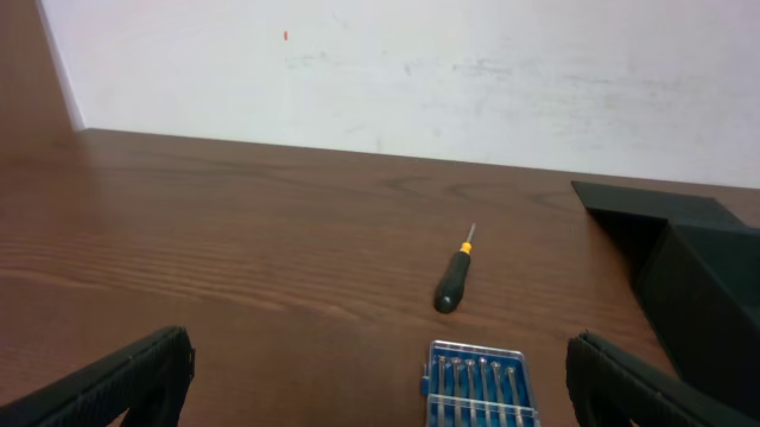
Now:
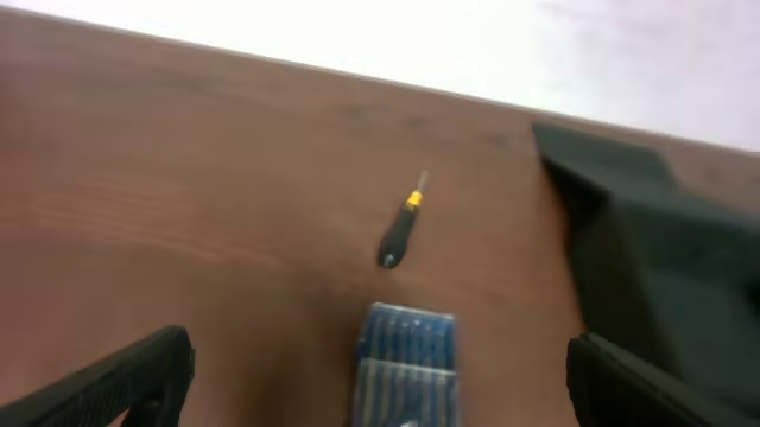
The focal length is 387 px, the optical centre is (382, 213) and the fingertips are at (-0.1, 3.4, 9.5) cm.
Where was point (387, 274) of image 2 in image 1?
[447, 317]
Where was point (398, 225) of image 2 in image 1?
[451, 268]
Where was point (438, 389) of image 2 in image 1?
[516, 426]
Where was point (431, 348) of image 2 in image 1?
[502, 385]
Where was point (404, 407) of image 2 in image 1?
out of view
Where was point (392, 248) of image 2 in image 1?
[447, 290]
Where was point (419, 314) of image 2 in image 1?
[484, 351]
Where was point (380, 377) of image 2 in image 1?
[451, 415]
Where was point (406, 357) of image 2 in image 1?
[476, 394]
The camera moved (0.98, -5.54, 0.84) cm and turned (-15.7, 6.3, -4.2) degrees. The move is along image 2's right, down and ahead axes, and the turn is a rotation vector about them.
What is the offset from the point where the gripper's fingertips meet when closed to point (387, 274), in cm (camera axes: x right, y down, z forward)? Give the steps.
Match in image 1: (447, 317)
Lens distortion: small
With the camera's turn undone = (447, 317) rotated by (15.7, -6.3, 4.2) degrees = (399, 211)
Disparity in y = 211 - 274 = -63 px
Pixels from centre = 211 - 213 = -2 px
Depth = (focal length * move down - pixels from centre * move ahead) / disparity = (387 * (-5.54) - (-2) * 0.84) / (-63) = (-2143.98 - (-1.68)) / (-63) = -2142.3 / (-63) = 34.0 cm
Right of the camera = (x - centre x) * depth / focal length = (387 - 382) * 34.0 / 387 = 0.4 cm
Down from the camera = (y - centre y) * depth / focal length = (274 - 213) * 34.0 / 387 = 5.4 cm
Offset = (right, down, depth) - fingertips = (0.4, 5.4, 34.0) - (-0.1, 3.4, 9.5) = (0.5, 2.0, 24.5) cm
Between the fingers? no
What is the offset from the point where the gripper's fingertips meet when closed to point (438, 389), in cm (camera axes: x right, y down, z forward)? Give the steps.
Match in image 1: (516, 426)
Lens distortion: small
With the camera's turn undone = (516, 426) rotated by (15.7, -6.3, 4.2) degrees = (449, 306)
Disparity in y = 306 - 389 = -83 px
Pixels from centre = 306 - 213 = 93 px
Depth = (focal length * move down - pixels from centre * move ahead) / disparity = (387 * (-5.54) - 93 * 0.84) / (-83) = (-2143.98 - 78.12) / (-83) = -2222.1 / (-83) = 26.8 cm
Right of the camera = (x - centre x) * depth / focal length = (438 - 382) * 26.8 / 387 = 3.9 cm
Down from the camera = (y - centre y) * depth / focal length = (389 - 213) * 26.8 / 387 = 12.2 cm
Offset = (right, down, depth) - fingertips = (3.9, 12.2, 26.8) - (-0.1, 3.4, 9.5) = (4.0, 8.8, 17.3) cm
Between the fingers? no
